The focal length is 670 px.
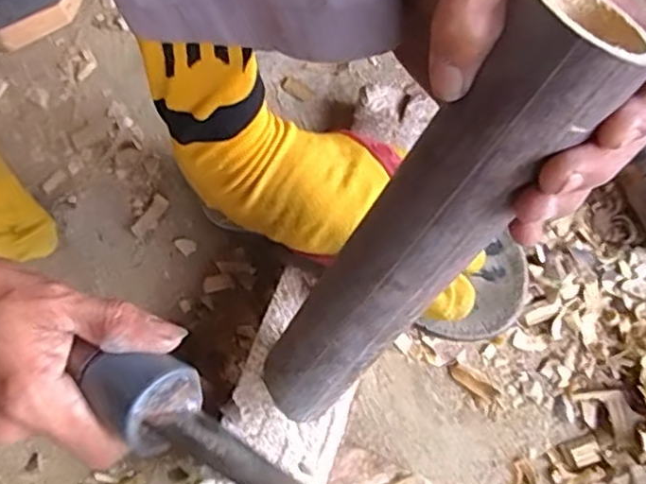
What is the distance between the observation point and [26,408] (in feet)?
0.908

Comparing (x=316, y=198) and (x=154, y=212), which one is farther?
(x=154, y=212)

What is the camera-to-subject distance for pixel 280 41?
0.260 metres

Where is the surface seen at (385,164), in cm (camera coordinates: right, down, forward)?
(3.8, -4.7, 40.2)

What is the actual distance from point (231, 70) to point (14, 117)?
0.257 meters

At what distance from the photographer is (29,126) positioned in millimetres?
503

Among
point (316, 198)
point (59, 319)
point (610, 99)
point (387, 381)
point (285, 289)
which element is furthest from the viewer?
point (387, 381)

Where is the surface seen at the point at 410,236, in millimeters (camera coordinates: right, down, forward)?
(34, -2, 258)

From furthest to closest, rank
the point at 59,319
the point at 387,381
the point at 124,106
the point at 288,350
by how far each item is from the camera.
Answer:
the point at 124,106 → the point at 387,381 → the point at 288,350 → the point at 59,319

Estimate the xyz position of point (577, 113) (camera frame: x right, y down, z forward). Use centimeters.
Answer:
(7.9, -4.0, 20.6)

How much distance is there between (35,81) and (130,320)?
29.9 centimetres

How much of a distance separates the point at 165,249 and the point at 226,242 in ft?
0.144

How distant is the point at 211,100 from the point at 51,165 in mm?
209

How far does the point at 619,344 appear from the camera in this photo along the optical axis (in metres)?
0.459

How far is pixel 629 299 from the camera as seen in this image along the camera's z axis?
469 millimetres

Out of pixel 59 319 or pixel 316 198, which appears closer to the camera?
pixel 59 319

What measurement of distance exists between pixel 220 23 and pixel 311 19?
0.168ft

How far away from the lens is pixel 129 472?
0.441 meters

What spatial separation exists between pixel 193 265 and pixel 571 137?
318 mm

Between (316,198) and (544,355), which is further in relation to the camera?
(544,355)

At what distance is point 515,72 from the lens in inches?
8.22

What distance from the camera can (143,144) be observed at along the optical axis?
1.644 ft

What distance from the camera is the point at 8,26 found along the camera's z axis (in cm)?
49.3
